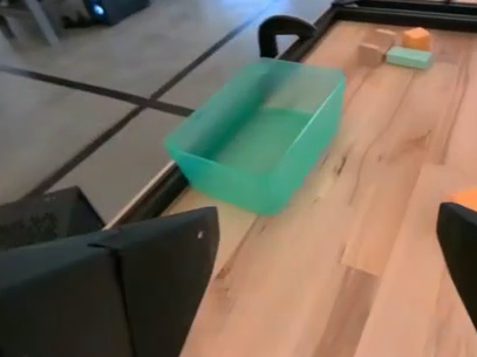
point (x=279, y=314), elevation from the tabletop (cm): 0.0
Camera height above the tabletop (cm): 29.4
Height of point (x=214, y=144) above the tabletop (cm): 1.8
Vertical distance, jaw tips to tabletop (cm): 20.5
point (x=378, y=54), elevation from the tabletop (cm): 1.8
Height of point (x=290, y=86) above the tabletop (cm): 3.6
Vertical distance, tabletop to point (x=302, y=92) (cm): 3.0
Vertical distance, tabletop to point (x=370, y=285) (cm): 0.0
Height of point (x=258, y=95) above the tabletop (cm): 2.5
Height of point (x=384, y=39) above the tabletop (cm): 2.1
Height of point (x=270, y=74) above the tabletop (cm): 4.7
